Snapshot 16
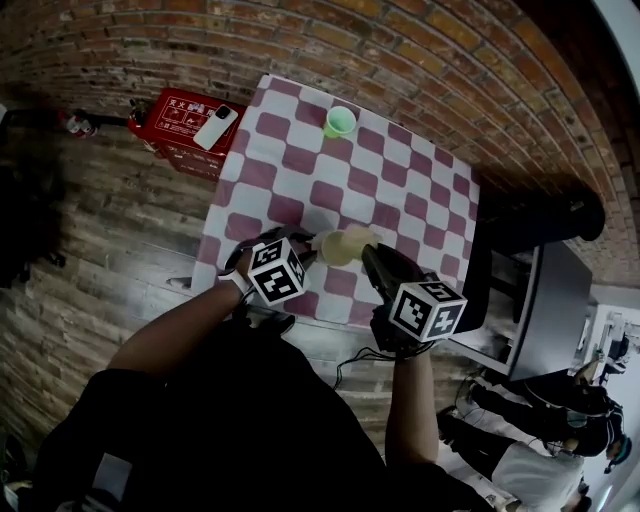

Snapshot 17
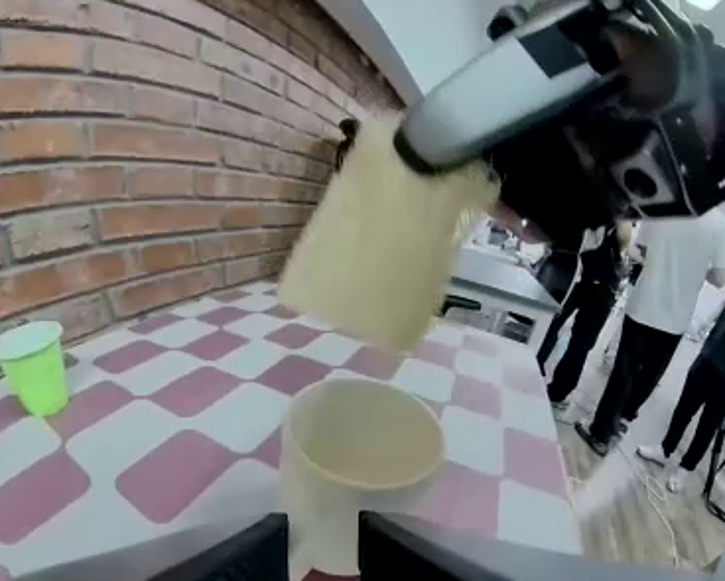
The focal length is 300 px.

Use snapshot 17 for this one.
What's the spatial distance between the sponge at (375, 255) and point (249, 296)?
21.4 inches

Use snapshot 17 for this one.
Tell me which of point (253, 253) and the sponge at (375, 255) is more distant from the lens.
point (253, 253)

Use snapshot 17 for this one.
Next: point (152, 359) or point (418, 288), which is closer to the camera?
point (418, 288)

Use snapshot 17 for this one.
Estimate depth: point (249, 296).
23.6 inches

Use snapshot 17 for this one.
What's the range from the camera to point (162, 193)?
17.0 inches

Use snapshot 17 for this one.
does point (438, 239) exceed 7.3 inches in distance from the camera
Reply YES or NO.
NO

